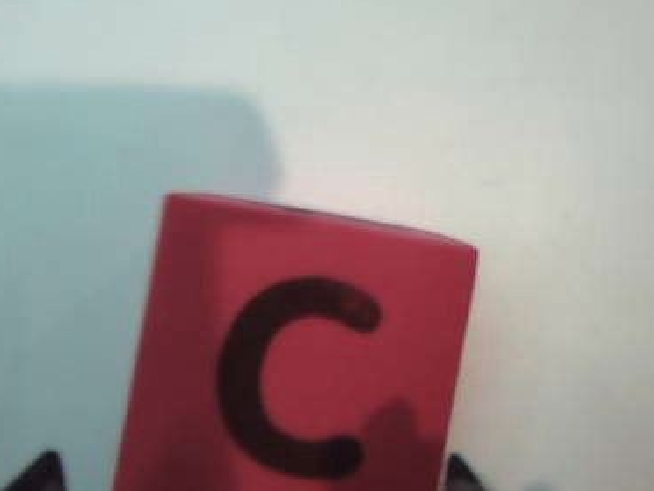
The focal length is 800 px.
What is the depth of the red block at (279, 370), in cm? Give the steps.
Physical size: about 4.8 cm
Edges: (141, 346), (451, 400)
Size in pixels = sqrt((451 - 141)^2 + (400 - 346)^2) = 315 px
Depth = focal length * physical size / size in pixels = 800 * 4.8 / 315 = 12.2 cm
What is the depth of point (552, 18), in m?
0.174
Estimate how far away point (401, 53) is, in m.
0.174
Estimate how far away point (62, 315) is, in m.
0.173
